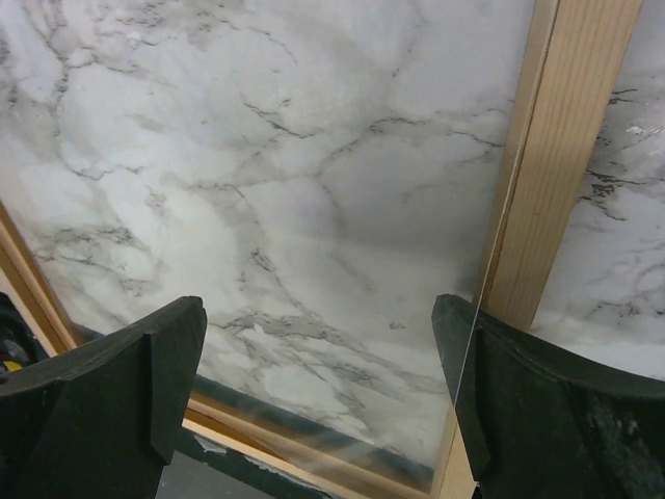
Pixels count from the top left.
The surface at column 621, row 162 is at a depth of 0.11 m.
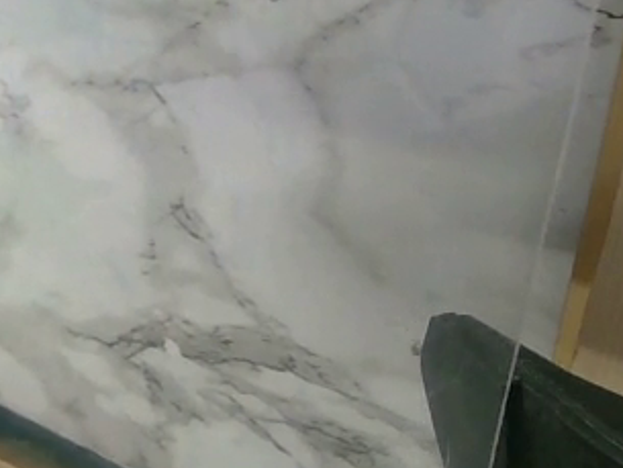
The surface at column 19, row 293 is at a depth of 0.27 m.
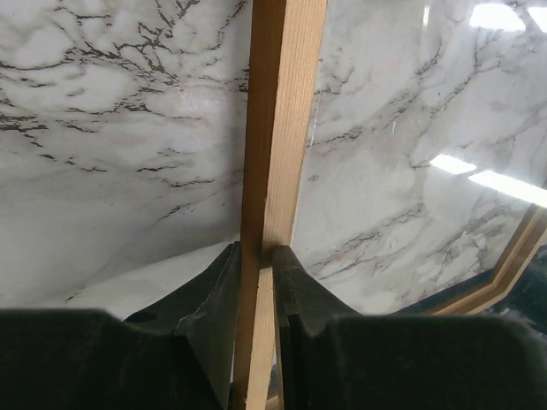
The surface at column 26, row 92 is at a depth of 0.09 m.
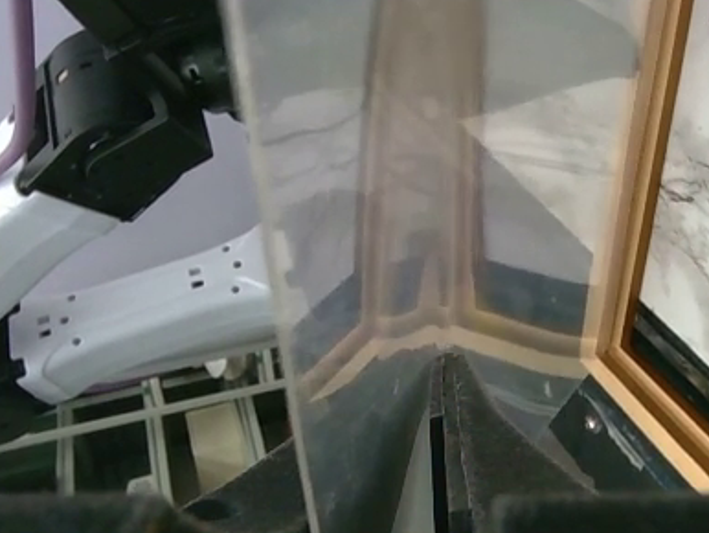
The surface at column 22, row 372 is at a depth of 0.49 m.
